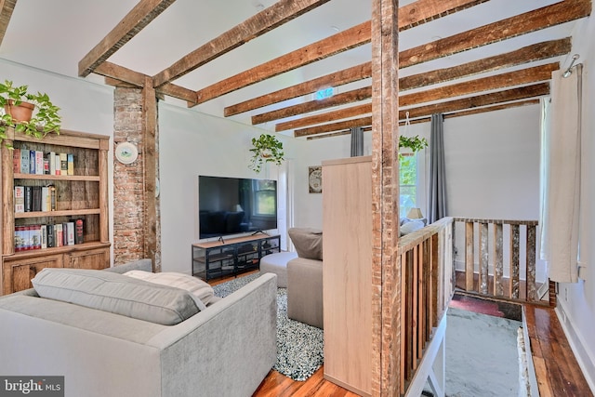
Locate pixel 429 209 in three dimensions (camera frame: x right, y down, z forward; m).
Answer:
(2.40, 0.20, 4.88)

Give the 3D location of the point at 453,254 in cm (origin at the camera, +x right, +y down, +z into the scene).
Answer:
(222, 80, 385)

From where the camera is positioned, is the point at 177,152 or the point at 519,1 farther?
the point at 177,152

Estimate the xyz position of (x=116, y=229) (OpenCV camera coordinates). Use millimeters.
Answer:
(-2178, 370, 3246)

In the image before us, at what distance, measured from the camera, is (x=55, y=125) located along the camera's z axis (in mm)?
2518

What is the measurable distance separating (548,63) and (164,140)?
5.11 m

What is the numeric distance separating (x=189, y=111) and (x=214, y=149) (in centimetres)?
69

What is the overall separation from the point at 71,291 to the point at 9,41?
8.46ft

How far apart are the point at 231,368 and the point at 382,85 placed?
1692 mm

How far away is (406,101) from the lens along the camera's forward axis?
3961 mm

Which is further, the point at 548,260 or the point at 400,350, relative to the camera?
the point at 548,260

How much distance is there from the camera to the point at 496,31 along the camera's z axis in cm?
228

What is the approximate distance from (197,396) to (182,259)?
313 centimetres

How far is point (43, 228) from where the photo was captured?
2.74 metres

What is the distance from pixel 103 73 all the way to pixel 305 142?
4.30 meters

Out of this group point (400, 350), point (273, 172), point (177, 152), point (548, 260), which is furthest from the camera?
point (273, 172)

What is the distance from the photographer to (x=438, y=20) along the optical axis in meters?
2.82

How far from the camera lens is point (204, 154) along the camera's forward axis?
437cm

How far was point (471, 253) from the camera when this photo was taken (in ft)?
11.7

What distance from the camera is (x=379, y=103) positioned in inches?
54.3

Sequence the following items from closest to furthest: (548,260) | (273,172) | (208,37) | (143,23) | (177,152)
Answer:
(143,23) < (548,260) < (208,37) < (177,152) < (273,172)

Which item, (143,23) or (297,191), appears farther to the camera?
(297,191)

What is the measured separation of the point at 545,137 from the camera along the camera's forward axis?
118 inches
